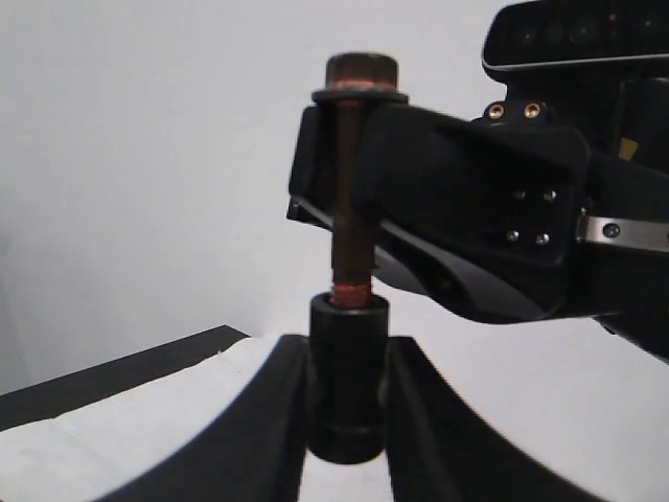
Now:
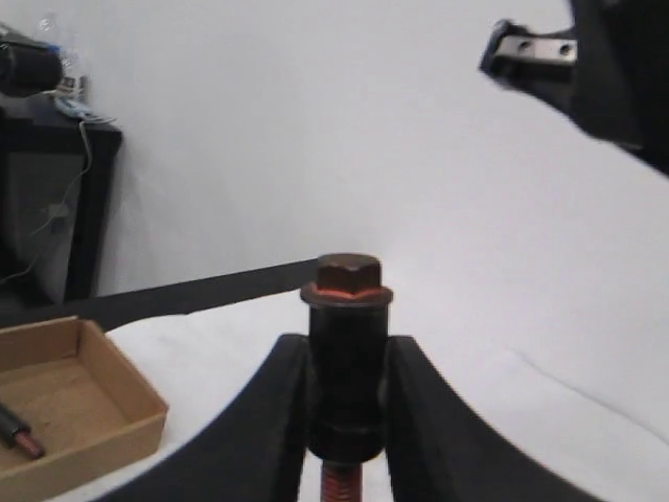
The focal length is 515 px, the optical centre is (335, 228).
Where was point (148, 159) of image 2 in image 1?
[8, 246]
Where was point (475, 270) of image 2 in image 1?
hidden
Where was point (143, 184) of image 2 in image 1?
[3, 274]
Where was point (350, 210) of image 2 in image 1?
[233, 279]
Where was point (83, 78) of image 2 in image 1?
out of view
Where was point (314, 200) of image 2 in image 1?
[195, 272]
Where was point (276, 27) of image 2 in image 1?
[140, 104]
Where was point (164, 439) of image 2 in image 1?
out of view
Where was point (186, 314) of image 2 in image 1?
[54, 417]
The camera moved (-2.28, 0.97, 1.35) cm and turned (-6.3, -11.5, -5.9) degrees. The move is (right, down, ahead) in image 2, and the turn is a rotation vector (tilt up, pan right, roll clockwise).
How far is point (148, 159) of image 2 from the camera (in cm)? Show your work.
Match in image 1: (8, 246)
Lens distortion: small
With the camera's turn undone = (8, 246) rotated by (6.3, 11.5, 5.9) degrees = (140, 165)
Shift in x = 140 - 148 = -8 px, too small to triangulate
Depth: about 119.3 cm
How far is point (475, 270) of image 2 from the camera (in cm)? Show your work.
Match in image 1: hidden, so can't triangulate
Depth: about 70.4 cm
